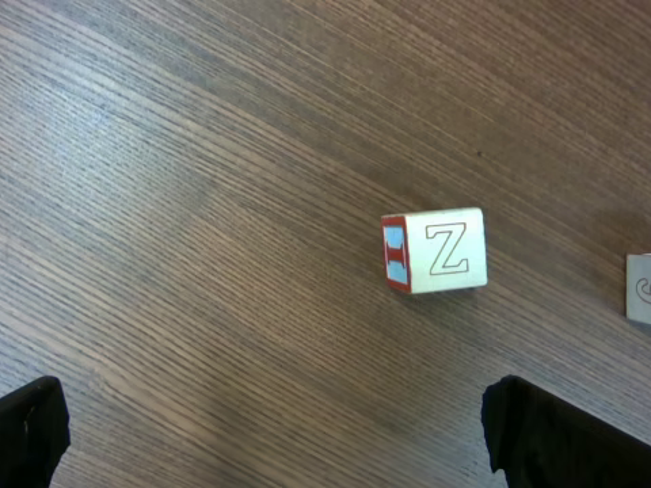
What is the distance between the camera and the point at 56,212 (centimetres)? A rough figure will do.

17

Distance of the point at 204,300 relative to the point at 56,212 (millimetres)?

71

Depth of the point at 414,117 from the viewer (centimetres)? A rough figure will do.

20

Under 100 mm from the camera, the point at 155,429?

No.

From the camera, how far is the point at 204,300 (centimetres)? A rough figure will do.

18

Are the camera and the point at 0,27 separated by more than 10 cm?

Yes.

